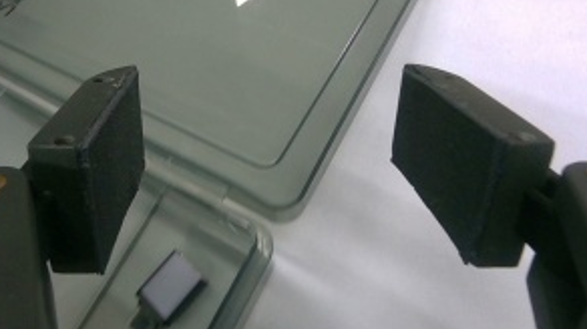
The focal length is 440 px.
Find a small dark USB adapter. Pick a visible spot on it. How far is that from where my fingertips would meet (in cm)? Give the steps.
Where the fingertips would meet: pixel (273, 131), depth ≈ 11.2 cm
Small dark USB adapter: pixel (165, 293), depth ≈ 13.3 cm
Forward = object depth - fingertip depth = 13.3 - 11.2 = 2.1 cm
Right of the fingertips ≈ -3.1 cm
Down from the fingertips ≈ 5.1 cm
Distance = sqrt(forward^2 + right^2 + down^2) = sqrt(2.1^2 + (-3.1)^2 + 5.1^2) = 6.3 cm
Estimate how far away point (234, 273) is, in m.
0.139
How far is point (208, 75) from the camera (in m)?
0.177
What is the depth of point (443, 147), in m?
0.084
